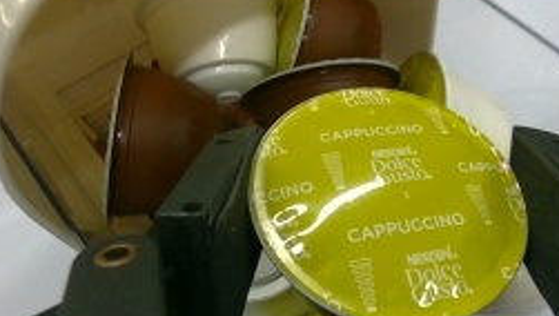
<question>Say which is more distant from the camera: the spot at (x=375, y=136) or the white plastic capsule at (x=210, y=27).
A: the spot at (x=375, y=136)
B: the white plastic capsule at (x=210, y=27)</question>
<answer>B</answer>
<question>Say which is more distant from the camera: the spot at (x=339, y=172) or the spot at (x=1, y=237).
A: the spot at (x=339, y=172)
B: the spot at (x=1, y=237)</question>
<answer>B</answer>
<question>In this picture, how far from the camera is the spot at (x=208, y=248)?
A: 3.9 cm
B: 2.1 cm
C: 7.3 cm</question>
<answer>C</answer>
<question>I'd like the distance from the camera to the spot at (x=208, y=261).
A: 7.3 cm
B: 12.7 cm</question>
<answer>A</answer>
<question>Guess how far the spot at (x=355, y=263) is from the lens.
A: 3.8 cm
B: 1.8 cm
C: 7.9 cm</question>
<answer>C</answer>
<question>The spot at (x=522, y=163): more than 20 cm from the lens or not?
A: No
B: Yes</question>
<answer>A</answer>
